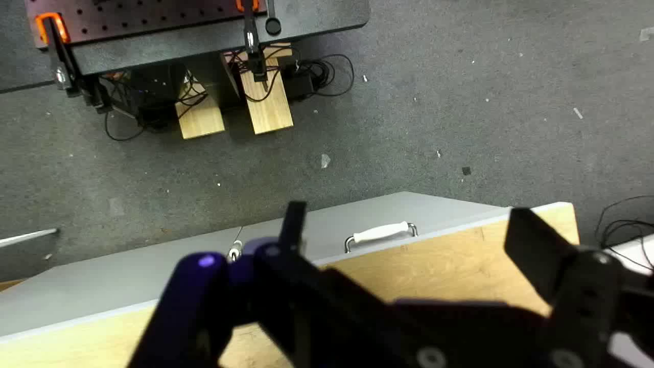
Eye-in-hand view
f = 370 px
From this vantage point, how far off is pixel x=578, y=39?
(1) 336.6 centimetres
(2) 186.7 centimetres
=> 2
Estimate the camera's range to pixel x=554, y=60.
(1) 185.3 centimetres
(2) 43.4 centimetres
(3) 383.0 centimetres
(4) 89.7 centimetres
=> 1
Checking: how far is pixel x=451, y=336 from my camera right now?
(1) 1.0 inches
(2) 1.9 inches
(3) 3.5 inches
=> 3
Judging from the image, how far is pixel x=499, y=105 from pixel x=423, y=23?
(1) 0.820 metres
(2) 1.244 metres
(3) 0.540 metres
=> 3
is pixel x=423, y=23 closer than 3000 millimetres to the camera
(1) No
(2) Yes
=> 2
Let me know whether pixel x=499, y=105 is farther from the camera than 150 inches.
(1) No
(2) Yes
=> 1
